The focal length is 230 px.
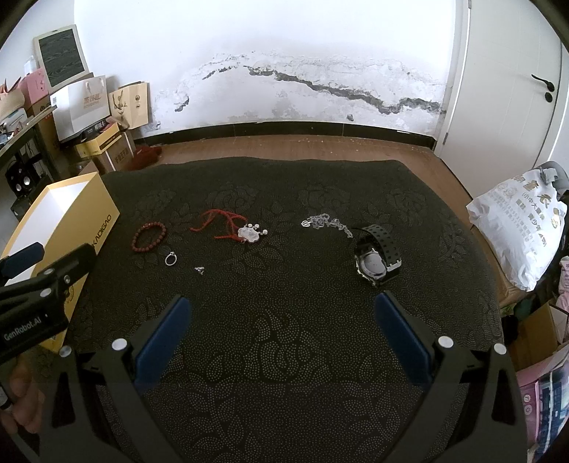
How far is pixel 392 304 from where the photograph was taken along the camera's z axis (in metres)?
0.090

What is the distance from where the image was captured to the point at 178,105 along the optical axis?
1345 millimetres

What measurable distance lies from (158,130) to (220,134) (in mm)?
539

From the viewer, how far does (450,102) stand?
44.37 inches

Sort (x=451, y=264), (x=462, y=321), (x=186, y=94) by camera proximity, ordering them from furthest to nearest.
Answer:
(x=186, y=94), (x=451, y=264), (x=462, y=321)

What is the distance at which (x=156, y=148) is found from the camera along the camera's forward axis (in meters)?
1.412

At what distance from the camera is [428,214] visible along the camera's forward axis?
36.2cm

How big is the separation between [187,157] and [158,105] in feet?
1.769

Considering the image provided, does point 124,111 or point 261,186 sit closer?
point 261,186

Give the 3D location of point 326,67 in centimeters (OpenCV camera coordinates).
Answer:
(27.6, -108.5, 117.7)

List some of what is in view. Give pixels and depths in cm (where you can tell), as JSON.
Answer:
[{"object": "white printed bag", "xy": [520, 227]}, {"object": "silver ring", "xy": [170, 259]}, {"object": "silver chain", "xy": [326, 223]}, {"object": "red bead bracelet", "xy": [149, 235]}, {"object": "black watch", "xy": [375, 257]}, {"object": "pale pendant", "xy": [247, 233], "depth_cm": 32.7}]

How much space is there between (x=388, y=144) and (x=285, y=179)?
1.457m

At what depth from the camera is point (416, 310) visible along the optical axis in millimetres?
245

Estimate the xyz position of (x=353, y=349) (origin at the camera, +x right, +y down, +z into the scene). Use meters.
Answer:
(0.078, 0.132, 0.220)

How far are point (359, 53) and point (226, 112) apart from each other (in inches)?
40.45

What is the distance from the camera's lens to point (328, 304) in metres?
0.259

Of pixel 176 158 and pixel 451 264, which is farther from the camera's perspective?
pixel 176 158

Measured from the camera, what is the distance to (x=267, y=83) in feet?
4.195
